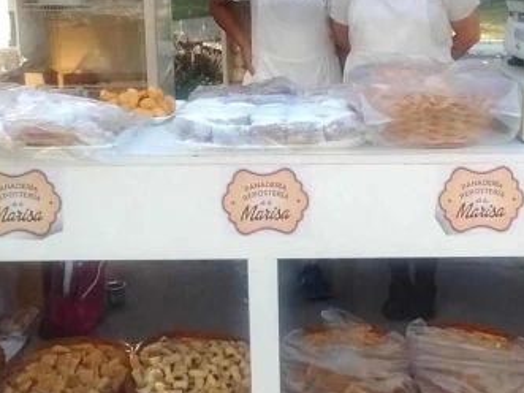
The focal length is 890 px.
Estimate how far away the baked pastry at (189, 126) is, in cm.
155.7
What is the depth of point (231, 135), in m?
1.51
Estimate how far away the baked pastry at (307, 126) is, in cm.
151.0
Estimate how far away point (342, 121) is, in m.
1.52
